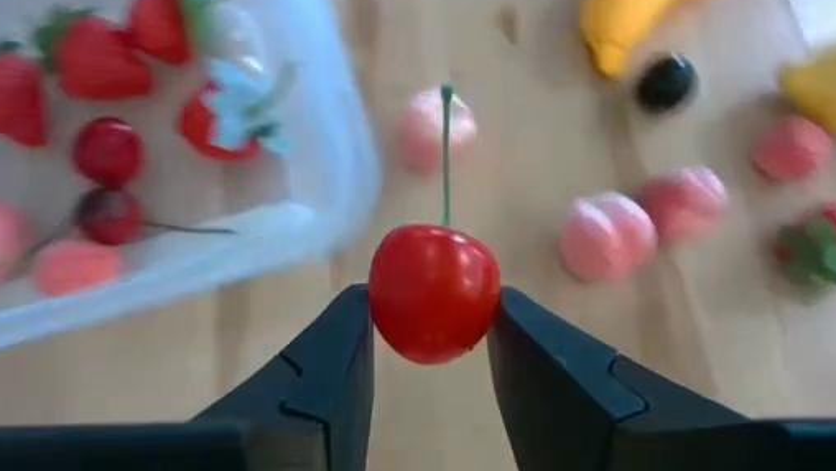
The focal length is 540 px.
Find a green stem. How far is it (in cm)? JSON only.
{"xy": [445, 93], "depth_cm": 20.8}
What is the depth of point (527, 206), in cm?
22.1
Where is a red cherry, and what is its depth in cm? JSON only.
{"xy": [107, 145], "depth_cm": 19.5}
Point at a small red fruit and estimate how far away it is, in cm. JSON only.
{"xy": [433, 267], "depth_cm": 9.4}
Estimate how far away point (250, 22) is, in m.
0.241
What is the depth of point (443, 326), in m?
0.094
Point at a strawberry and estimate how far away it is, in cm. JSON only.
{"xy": [101, 69], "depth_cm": 20.0}
